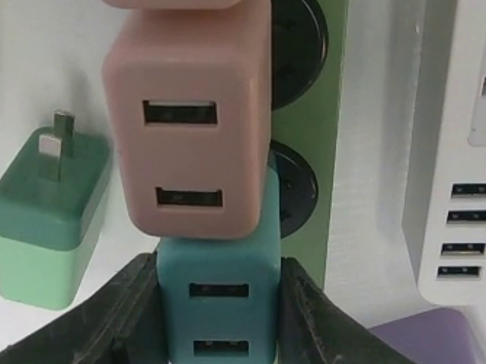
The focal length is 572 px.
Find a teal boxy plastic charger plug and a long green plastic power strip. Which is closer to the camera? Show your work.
Teal boxy plastic charger plug: pixel (217, 312), depth ≈ 10.0 cm
Long green plastic power strip: pixel (320, 65), depth ≈ 13.2 cm
Depths: 10.0 < 13.2
Answer: teal boxy plastic charger plug
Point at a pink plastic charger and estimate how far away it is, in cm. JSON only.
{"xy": [188, 137], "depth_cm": 9.4}
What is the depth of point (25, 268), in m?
0.166
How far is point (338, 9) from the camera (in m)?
0.127
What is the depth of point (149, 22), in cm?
9.0
